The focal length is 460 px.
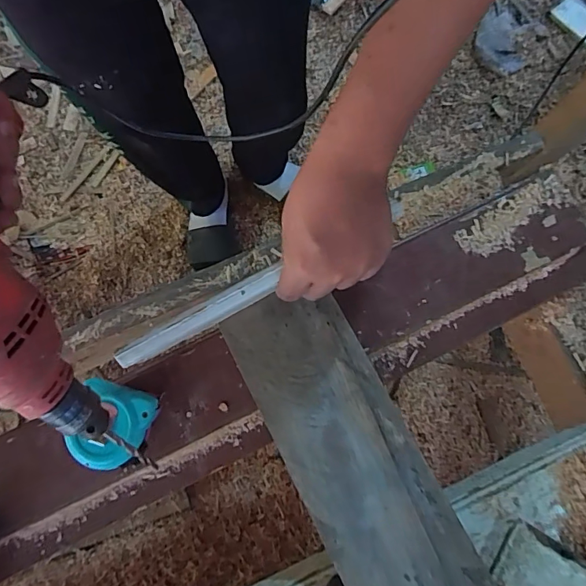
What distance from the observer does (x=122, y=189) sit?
113.9 centimetres

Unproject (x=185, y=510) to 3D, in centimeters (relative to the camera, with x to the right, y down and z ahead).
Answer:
(-20.6, 40.6, 88.9)

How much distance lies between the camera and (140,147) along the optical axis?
741mm

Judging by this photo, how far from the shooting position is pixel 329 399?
0.455m

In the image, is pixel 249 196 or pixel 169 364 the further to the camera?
pixel 249 196

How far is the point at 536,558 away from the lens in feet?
1.503

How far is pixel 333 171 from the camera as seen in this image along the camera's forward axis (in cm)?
33.6

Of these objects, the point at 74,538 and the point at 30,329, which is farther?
the point at 74,538

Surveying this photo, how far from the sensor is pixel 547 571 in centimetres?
45.7

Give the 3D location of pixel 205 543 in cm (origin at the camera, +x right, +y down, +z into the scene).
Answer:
(-15.9, 44.5, 85.3)

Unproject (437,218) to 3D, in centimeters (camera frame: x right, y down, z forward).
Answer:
(17.3, -9.1, 56.0)

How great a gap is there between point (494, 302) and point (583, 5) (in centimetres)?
125.4

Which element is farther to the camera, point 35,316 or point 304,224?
point 304,224

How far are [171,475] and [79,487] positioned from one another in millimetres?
94

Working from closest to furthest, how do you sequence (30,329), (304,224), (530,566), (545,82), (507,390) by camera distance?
(30,329) < (304,224) < (530,566) < (507,390) < (545,82)

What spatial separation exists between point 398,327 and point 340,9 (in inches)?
43.38

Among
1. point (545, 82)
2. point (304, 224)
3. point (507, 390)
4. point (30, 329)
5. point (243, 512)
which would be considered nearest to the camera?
point (30, 329)

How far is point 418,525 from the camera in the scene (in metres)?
0.442

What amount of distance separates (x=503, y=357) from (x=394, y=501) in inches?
28.54

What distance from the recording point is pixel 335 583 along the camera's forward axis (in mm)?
454

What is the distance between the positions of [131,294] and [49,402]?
857mm

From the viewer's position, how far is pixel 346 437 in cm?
45.0

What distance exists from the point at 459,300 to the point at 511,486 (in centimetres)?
19.0
